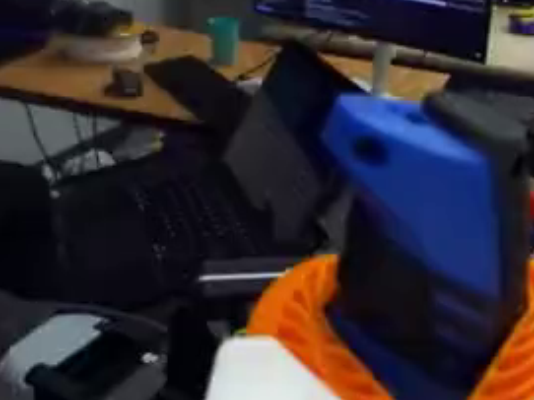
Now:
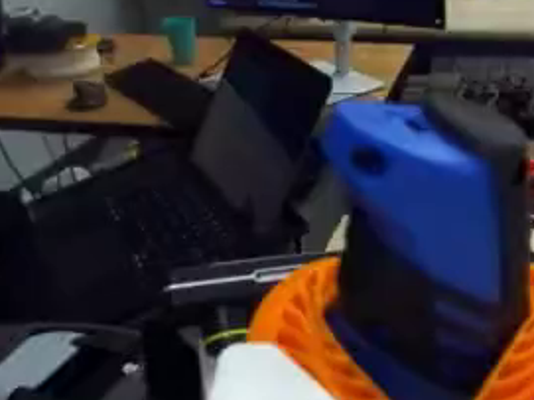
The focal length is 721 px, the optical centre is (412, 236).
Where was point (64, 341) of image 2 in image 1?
[87, 324]
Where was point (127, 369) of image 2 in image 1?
[146, 358]
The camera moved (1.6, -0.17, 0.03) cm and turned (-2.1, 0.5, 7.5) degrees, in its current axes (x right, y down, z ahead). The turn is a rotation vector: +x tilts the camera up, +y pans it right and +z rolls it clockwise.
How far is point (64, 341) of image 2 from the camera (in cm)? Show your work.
In image 1: (87, 324)
Lens distortion: small
Without the rotation = (87, 324) rotated by (2.1, -0.5, -7.5) degrees = (94, 340)
Shift in x = 94 − 64 = 30 px
Pixels from centre = 94 − 412 = -318 px
Depth = (focal length × move right − pixels from centre × move ahead) / shift = (721 × 1.6 − (-318) × 0.03) / 30 = (1153.6 − (-9.54)) / 30 = 1163.14 / 30 = 38.8 cm
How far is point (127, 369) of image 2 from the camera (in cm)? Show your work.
In image 1: (146, 358)
Lens distortion: small
Without the rotation = (146, 358) rotated by (2.1, -0.5, -7.5) degrees = (157, 365)
Shift in x = 157 − 127 = 30 px
Pixels from centre = 157 − 412 = -255 px
Depth = (focal length × move right − pixels from centre × move ahead) / shift = (721 × 1.6 − (-255) × 0.03) / 30 = (1153.6 − (-7.65)) / 30 = 1161.25 / 30 = 38.7 cm
